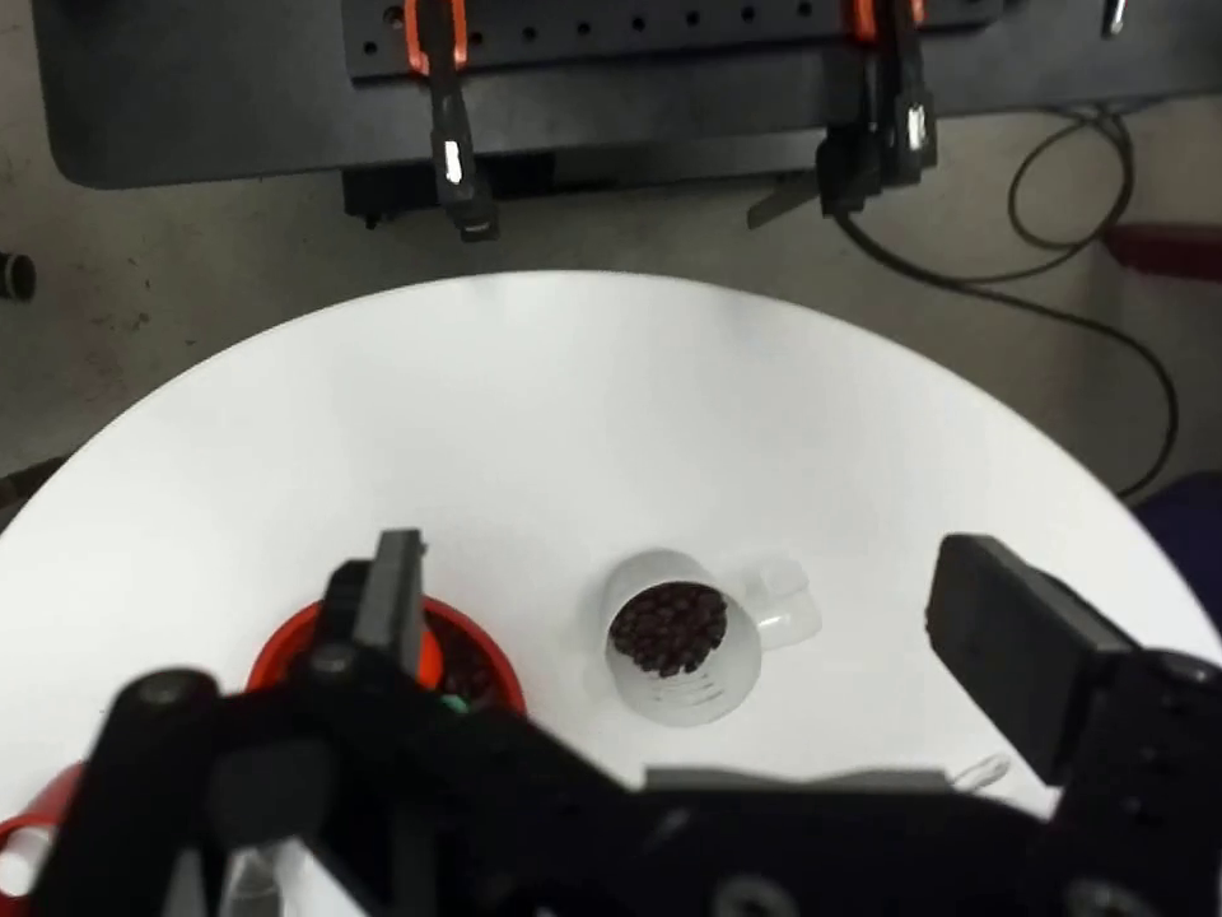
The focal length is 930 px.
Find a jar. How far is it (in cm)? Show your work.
Location: (686, 694)
Opposite edges: (602, 632), (789, 646)
Size in pixels = √((789 - 602)² + (646 - 632)²) = 188 px
Actual size ≈ 11.9 cm
Distance from the camera = focal length · actual size / size in pixels = 930 · 11.9 / 188 = 58.9 cm
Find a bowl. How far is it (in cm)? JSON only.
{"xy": [503, 662], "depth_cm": 54.5}
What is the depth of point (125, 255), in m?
1.466
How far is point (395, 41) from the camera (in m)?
0.462
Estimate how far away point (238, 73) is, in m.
0.478
